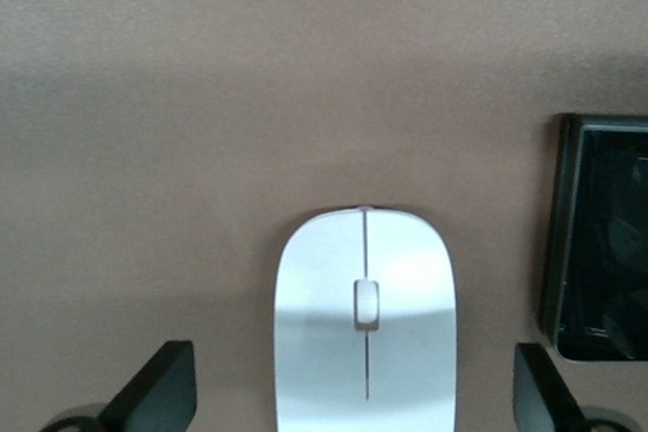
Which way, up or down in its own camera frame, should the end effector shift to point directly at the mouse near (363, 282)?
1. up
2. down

1.

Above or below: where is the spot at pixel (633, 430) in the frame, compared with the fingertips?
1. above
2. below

2.

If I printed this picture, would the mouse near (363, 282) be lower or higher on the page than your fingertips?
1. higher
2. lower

1.

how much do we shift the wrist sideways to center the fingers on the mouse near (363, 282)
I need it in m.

right by 0.003 metres

